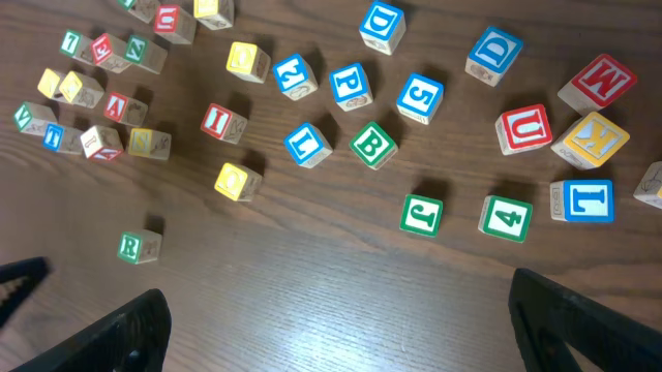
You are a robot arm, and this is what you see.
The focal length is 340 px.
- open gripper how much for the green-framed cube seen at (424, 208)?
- Close to 1.2in.
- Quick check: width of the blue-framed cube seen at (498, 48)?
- 1.2in
